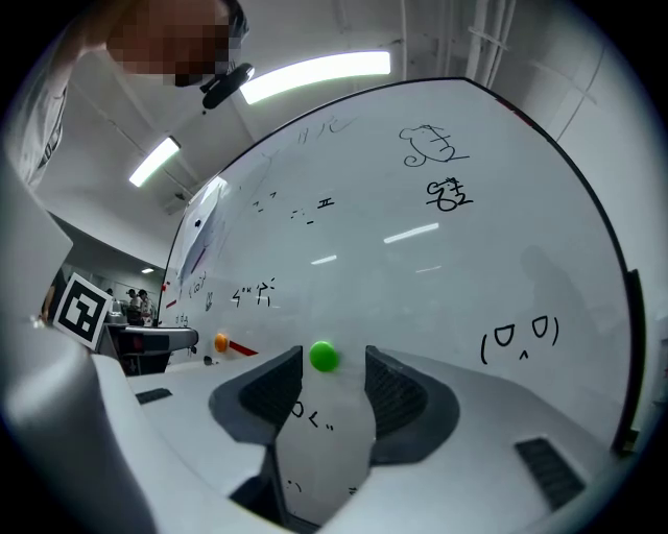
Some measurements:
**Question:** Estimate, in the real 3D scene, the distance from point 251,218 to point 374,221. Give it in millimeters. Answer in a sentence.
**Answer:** My estimate is 228 mm.

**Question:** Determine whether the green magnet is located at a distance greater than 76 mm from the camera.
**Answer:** Yes

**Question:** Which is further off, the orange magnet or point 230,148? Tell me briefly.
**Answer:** Farther: point 230,148

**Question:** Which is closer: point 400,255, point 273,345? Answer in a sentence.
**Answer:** Point 400,255 is closer.

